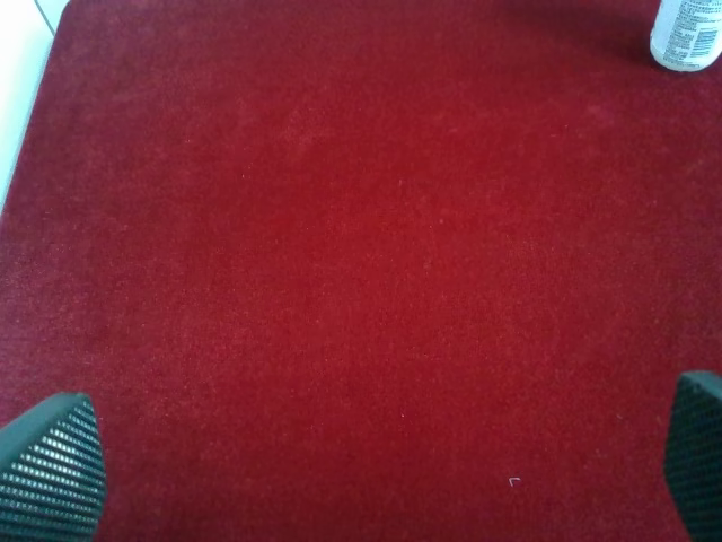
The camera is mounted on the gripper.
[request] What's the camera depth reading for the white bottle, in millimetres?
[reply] 468 millimetres
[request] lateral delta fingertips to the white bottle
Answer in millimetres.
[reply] right: 217 millimetres
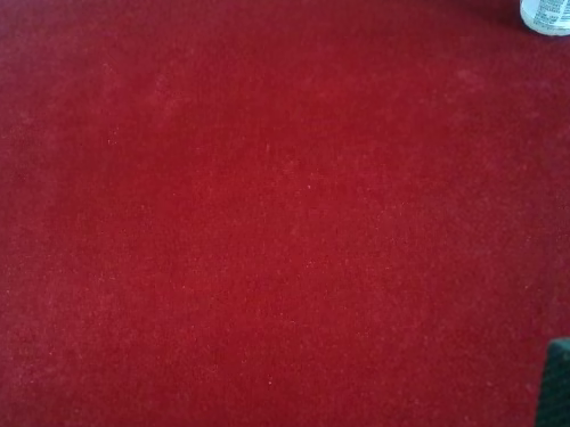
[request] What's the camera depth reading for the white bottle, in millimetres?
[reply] 468 millimetres
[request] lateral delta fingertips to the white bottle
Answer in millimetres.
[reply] right: 217 millimetres
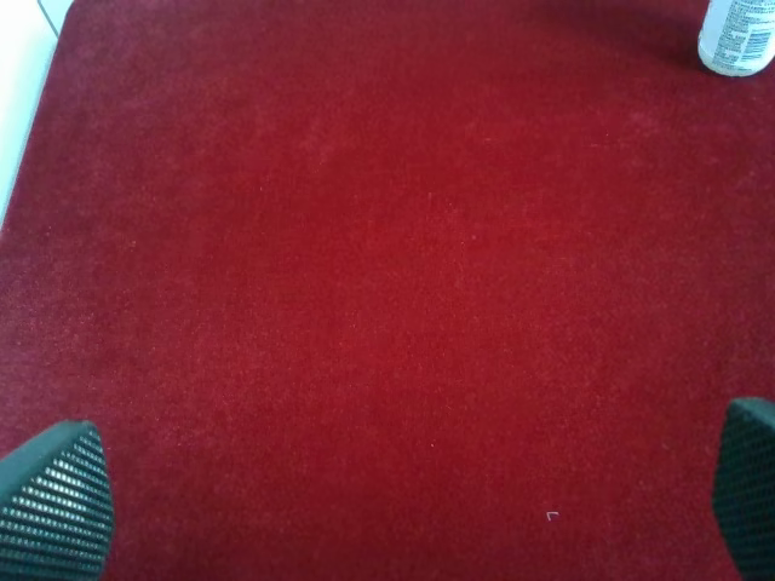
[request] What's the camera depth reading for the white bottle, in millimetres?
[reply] 468 millimetres
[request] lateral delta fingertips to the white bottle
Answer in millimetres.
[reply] right: 217 millimetres
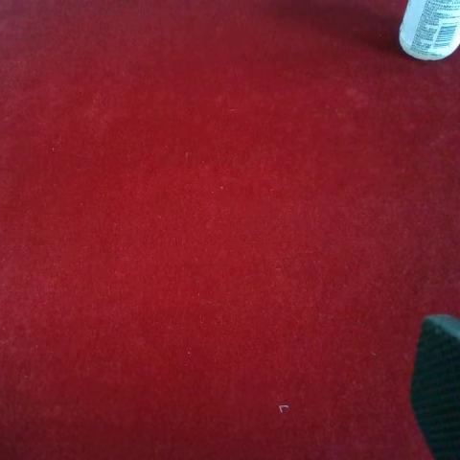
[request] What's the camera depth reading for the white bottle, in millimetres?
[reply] 456 millimetres
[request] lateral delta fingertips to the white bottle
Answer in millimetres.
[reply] right: 214 millimetres
